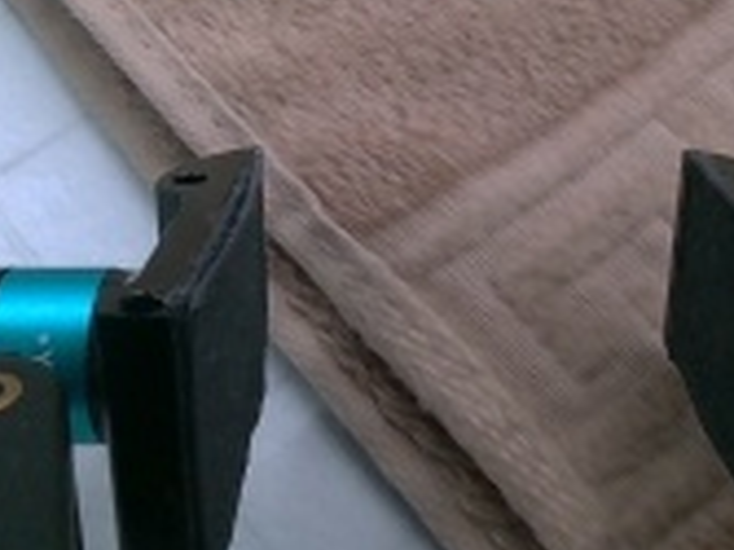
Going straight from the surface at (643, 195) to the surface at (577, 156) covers 1.1 centimetres.
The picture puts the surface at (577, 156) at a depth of 13.5 centimetres.
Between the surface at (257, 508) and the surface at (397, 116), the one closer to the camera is the surface at (257, 508).
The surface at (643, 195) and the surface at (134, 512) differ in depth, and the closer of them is the surface at (134, 512).
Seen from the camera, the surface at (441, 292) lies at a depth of 12.5 centimetres.
